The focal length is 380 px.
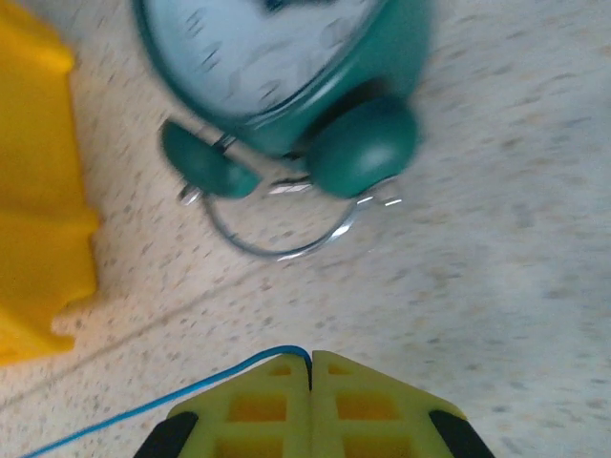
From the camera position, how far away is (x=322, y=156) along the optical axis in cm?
9.7

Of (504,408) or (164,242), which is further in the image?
(164,242)

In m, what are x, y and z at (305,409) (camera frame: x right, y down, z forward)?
(0.000, 0.031, 0.064)

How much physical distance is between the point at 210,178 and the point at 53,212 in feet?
0.284

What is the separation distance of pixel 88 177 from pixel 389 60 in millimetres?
157

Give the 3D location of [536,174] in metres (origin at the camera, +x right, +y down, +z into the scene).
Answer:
(0.073, -0.019, 0.117)

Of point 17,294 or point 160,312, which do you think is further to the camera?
point 160,312

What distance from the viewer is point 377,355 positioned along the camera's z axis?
127 mm

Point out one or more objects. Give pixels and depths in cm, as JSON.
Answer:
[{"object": "teal alarm clock", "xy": [286, 57], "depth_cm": 10.6}, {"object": "yellow bin", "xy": [38, 191], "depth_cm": 15.2}]

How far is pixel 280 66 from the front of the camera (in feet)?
0.349

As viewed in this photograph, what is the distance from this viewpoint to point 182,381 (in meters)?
0.152

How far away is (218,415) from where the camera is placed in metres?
0.063

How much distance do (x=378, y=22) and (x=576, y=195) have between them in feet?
0.262

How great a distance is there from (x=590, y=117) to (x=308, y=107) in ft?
0.295

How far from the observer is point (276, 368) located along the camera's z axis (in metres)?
0.080

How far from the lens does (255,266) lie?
0.147 metres

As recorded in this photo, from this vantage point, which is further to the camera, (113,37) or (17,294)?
(113,37)

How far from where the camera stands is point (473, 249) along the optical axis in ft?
0.397
